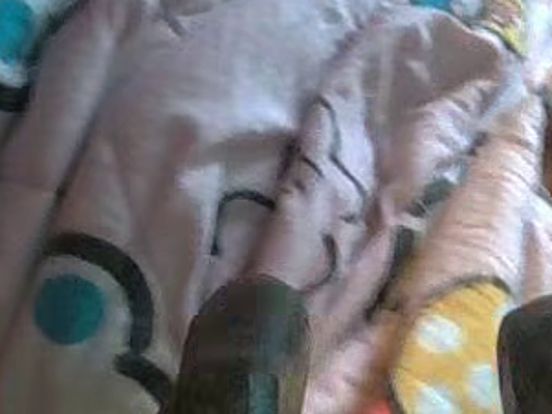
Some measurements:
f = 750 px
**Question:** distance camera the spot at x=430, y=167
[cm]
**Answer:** It's about 31.8cm away.

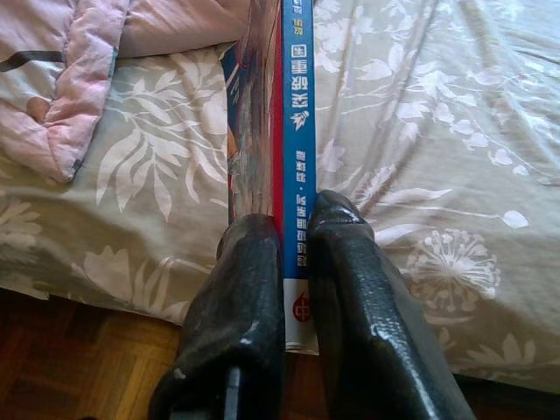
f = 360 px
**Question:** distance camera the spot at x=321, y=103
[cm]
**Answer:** It's about 38.7cm away.

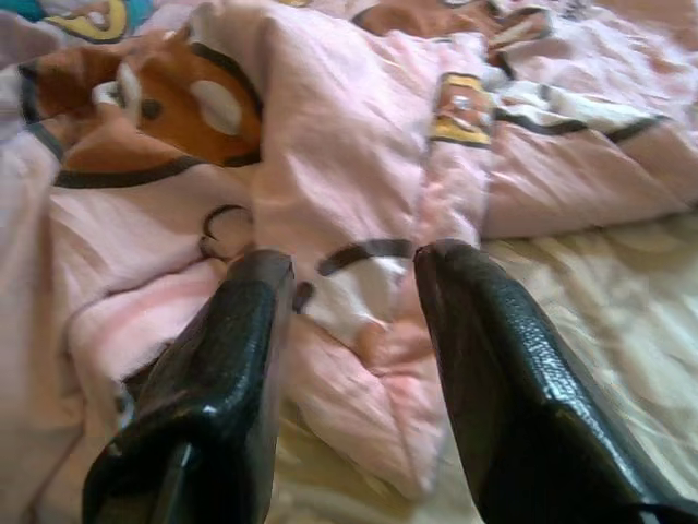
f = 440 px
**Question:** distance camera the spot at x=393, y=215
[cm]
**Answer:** It's about 23.8cm away.

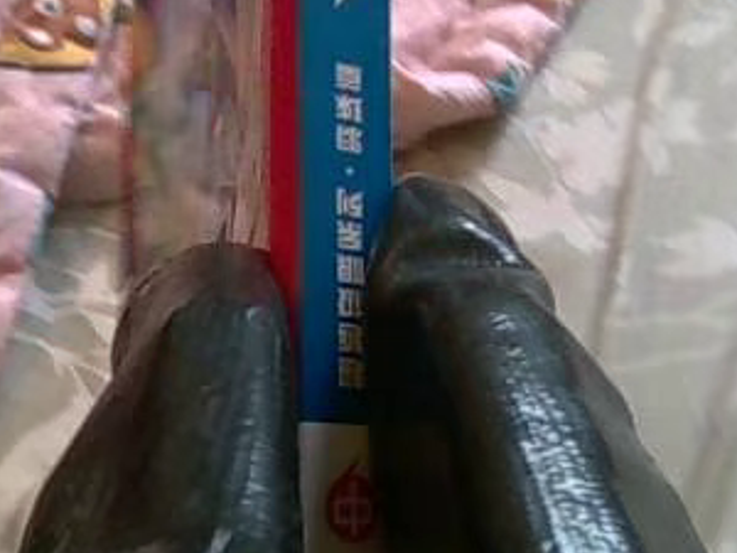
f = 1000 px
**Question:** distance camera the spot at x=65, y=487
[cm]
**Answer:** It's about 6.4cm away.

